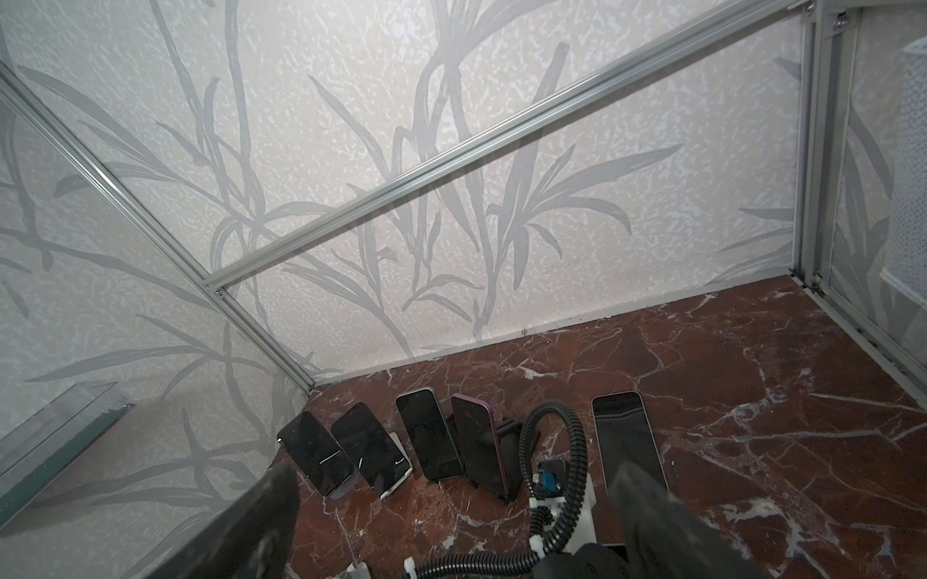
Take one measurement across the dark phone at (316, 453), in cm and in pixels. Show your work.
Actual size ≈ 14.6 cm
Edges: (290, 422), (341, 483)
Size in pixels = √((341 - 290)² + (483 - 422)²) = 80 px
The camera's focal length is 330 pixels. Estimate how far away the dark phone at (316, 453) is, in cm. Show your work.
Depth = focal length · actual size / size in pixels = 330 · 14.6 / 80 = 60.2 cm
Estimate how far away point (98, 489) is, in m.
0.61
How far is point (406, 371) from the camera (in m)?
0.83
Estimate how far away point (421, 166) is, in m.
0.56
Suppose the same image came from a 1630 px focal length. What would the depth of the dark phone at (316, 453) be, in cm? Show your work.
Depth = focal length · actual size / size in pixels = 1630 · 14.6 / 80 = 297.5 cm
